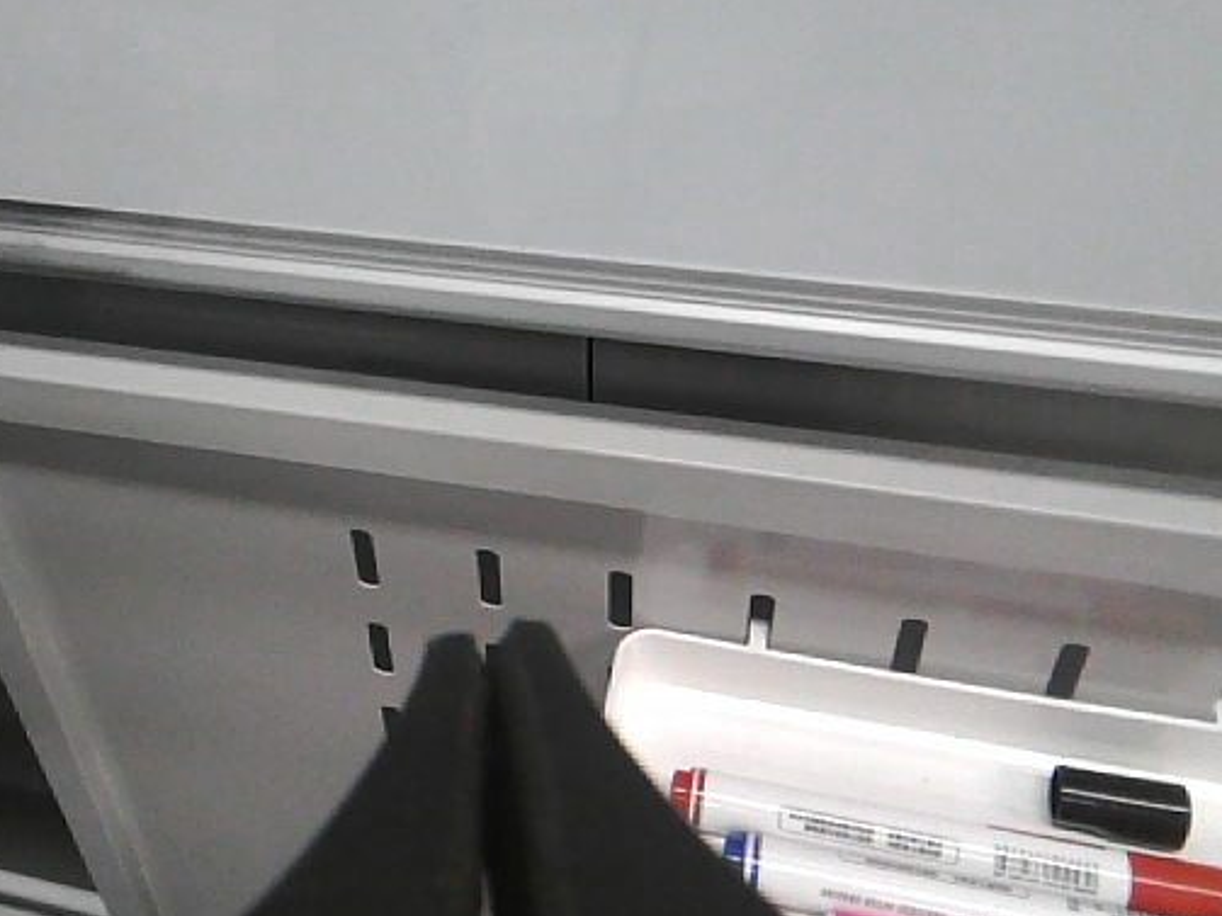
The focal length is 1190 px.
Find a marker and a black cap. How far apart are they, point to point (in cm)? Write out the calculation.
Marker: pixel (722, 803), depth ≈ 33.3 cm
Black cap: pixel (1133, 810), depth ≈ 32.5 cm
Gap across the image ≈ 11.0 cm
Depth gap = 33.3 - 32.5 = 0.8 cm
Distance = √(gap across the image² + depth gap²) = √(11.0² + 0.8²) = 11.0 cm
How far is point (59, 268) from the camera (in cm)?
31.8
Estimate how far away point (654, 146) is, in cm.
25.9
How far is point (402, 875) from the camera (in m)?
0.073
